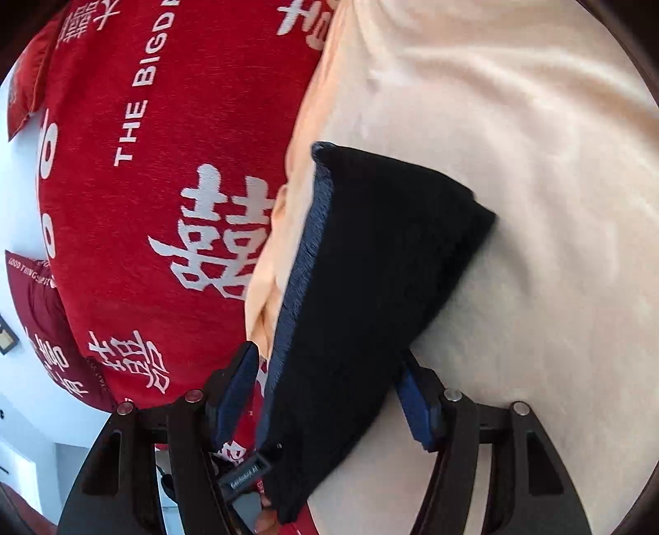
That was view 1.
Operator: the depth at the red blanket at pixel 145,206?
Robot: Around 0.260 metres
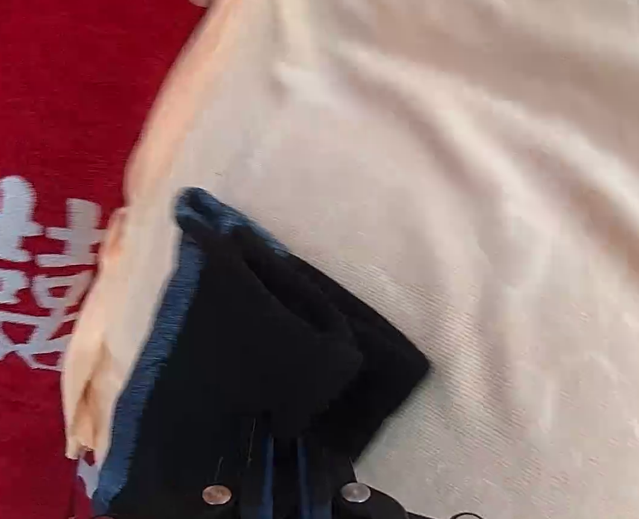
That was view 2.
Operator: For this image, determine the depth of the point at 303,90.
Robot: Around 0.183 metres
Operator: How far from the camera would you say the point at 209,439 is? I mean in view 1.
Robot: Around 0.060 metres
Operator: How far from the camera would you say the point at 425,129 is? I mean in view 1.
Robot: Around 0.124 metres
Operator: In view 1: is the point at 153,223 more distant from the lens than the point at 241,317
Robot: No
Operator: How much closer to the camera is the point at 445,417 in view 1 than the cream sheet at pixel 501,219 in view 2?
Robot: 0.053 metres
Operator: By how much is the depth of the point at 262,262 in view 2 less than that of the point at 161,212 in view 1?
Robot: 0.117 metres
